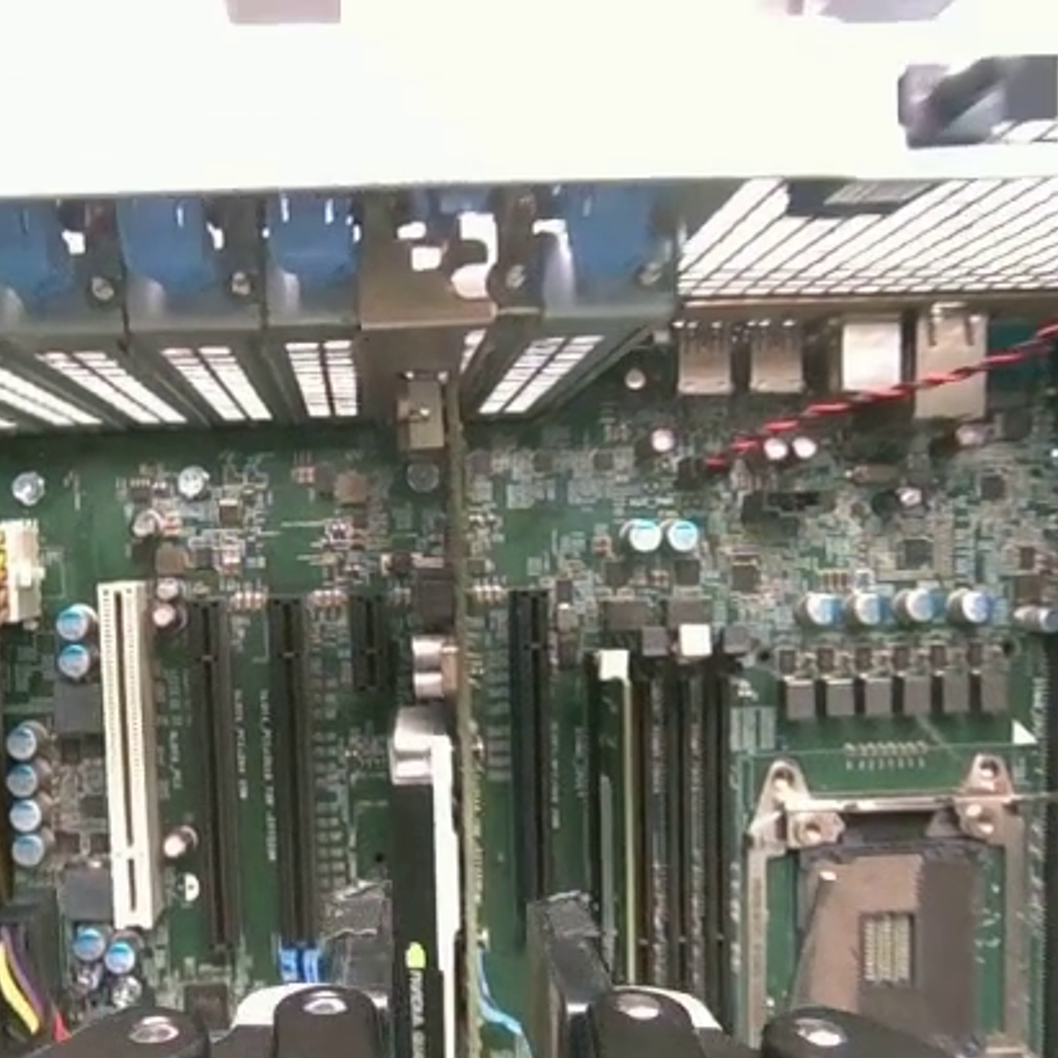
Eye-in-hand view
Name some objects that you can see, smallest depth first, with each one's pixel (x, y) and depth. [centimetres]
- white expansion slot: [127, 679], 24.7 cm
- blue capacitor: [76, 623], 25.2 cm
- black memory slot: [367, 612], 25.2 cm
- blue capacitor: [682, 535], 25.4 cm
- black memory slot: [212, 685], 25.5 cm
- blue capacitor: [89, 943], 25.6 cm
- black memory slot: [290, 682], 25.6 cm
- blue capacitor: [816, 610], 25.6 cm
- blue capacitor: [119, 956], 25.7 cm
- black memory slot: [530, 721], 25.7 cm
- blue capacitor: [914, 607], 25.8 cm
- blue capacitor: [870, 610], 25.8 cm
- blue capacitor: [968, 607], 25.8 cm
- black memory slot: [718, 855], 26.4 cm

